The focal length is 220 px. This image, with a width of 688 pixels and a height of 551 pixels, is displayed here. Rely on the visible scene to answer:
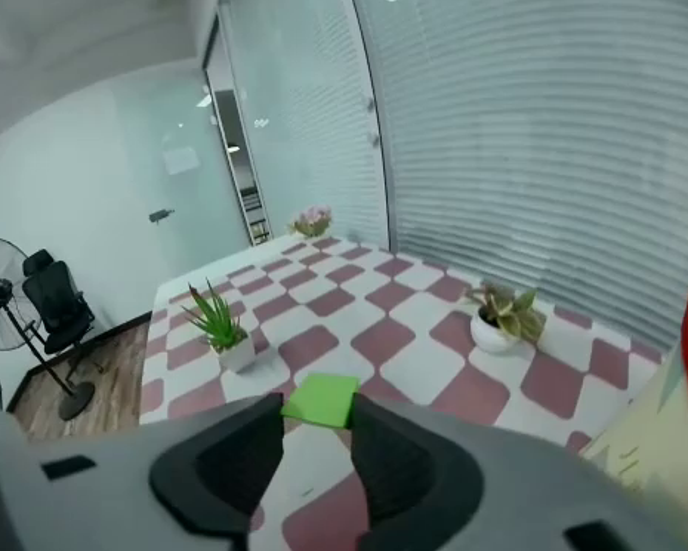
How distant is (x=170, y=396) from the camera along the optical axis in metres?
0.23

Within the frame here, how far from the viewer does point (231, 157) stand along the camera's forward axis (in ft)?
6.41

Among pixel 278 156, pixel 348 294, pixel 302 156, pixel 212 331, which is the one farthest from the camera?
pixel 278 156

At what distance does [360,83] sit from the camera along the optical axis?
0.52 m

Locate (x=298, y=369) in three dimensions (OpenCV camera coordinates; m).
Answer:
(-0.057, 0.121, 0.267)

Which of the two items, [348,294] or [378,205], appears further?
[378,205]

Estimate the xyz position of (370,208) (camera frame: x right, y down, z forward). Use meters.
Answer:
(0.086, -0.213, 0.697)

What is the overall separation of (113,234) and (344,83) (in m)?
2.32

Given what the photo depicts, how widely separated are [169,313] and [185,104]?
2.27 metres

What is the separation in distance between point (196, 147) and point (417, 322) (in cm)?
238.6

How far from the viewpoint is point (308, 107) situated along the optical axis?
0.71m

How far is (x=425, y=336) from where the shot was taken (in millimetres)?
292

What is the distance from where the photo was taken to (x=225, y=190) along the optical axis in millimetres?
1968

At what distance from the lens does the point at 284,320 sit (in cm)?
36.2

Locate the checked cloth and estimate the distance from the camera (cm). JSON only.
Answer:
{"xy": [432, 345], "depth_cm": 27.6}

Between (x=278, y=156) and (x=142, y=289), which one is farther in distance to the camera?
(x=142, y=289)

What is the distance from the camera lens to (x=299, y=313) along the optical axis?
37.6 cm

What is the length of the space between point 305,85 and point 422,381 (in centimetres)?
95.3
